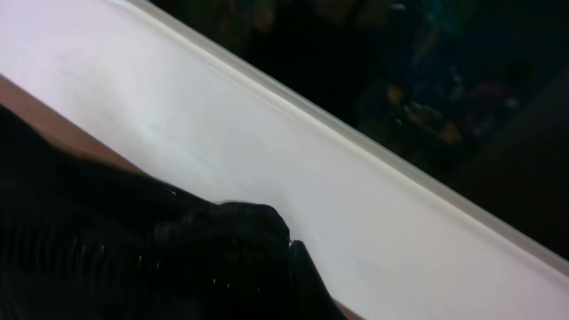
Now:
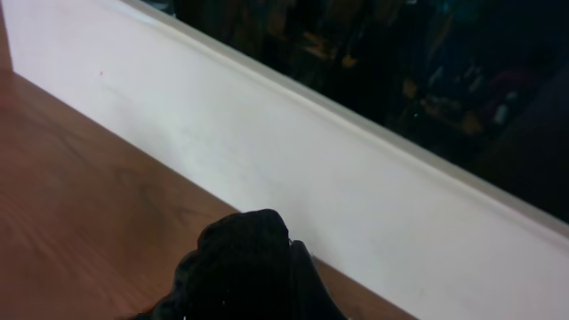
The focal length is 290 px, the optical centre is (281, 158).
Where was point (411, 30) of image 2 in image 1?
[399, 35]
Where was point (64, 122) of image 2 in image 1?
[20, 105]
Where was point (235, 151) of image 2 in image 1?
[211, 148]
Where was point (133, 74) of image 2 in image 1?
[102, 58]
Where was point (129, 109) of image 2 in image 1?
[96, 96]
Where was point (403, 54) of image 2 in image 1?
[389, 59]
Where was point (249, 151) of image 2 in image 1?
[226, 148]
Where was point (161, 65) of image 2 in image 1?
[133, 51]
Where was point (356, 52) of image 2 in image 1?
[343, 52]
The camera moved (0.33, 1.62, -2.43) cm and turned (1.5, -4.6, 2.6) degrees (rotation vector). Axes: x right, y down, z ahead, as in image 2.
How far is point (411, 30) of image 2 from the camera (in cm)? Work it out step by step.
In image 1: (399, 35)
Lens distortion: small
With the camera's turn undone = (399, 35) rotated by (-1.5, 4.6, -2.6) degrees = (420, 34)
Disparity in x = 420 - 411 = 9 px, too small to triangulate
Depth: about 50.3 cm
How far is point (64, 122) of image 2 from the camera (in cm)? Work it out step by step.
In image 1: (20, 105)
Lens distortion: small
With the camera's turn undone = (20, 105) rotated by (-1.5, 4.6, -2.6) degrees = (58, 127)
Disparity in x = 58 - 64 = -6 px, too small to triangulate
Depth: about 81.1 cm
